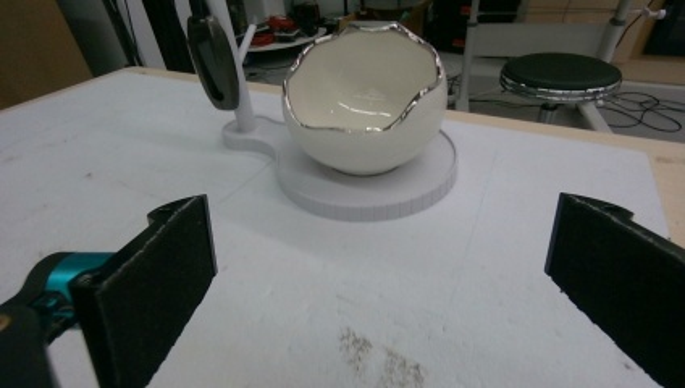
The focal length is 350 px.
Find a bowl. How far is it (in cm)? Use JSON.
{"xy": [364, 84], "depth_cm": 33.7}
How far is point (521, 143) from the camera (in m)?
0.359
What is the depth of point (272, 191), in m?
0.316
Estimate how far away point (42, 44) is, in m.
1.561
